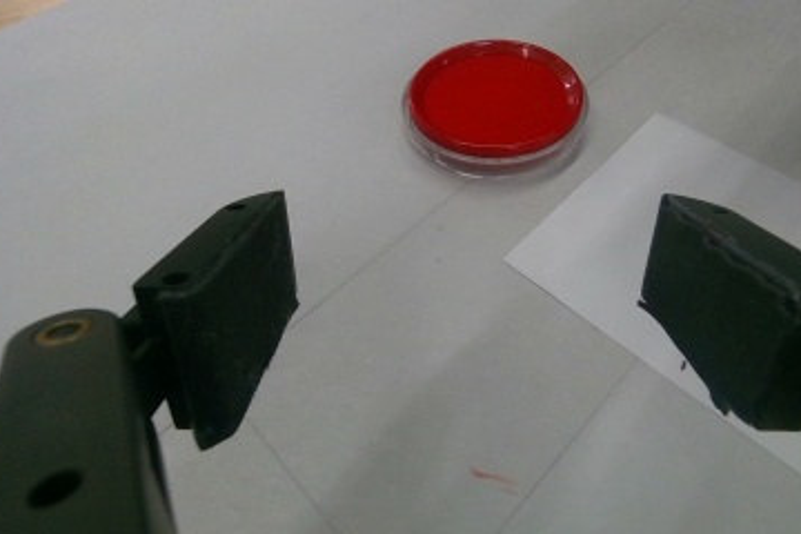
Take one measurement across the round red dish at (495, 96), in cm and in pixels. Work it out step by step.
Real span ≈ 7.5 cm
Edges: (408, 100), (586, 100)
Apparent span = 586 - 408 = 178 px
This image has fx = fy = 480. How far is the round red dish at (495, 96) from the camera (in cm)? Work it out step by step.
Depth = focal length · real span / apparent span = 480 · 7.5 / 178 = 20.2 cm
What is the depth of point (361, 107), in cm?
23.1
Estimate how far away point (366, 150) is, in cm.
21.4
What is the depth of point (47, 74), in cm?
26.1
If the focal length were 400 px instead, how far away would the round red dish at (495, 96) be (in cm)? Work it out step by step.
Depth = focal length · real span / apparent span = 400 · 7.5 / 178 = 16.9 cm
